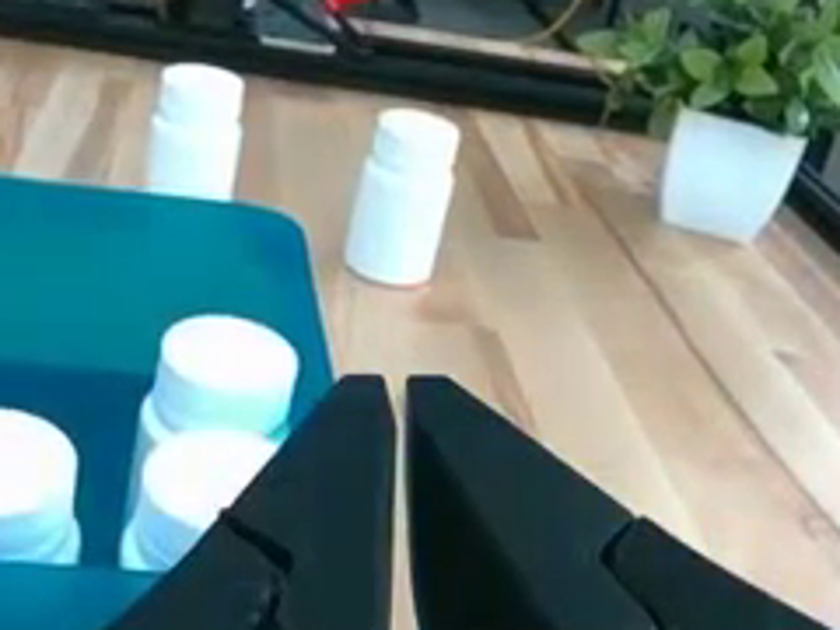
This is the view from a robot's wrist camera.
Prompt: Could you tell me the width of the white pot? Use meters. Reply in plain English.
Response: Just about 0.060 m.

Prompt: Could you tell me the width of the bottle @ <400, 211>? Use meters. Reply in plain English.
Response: Just about 0.039 m.

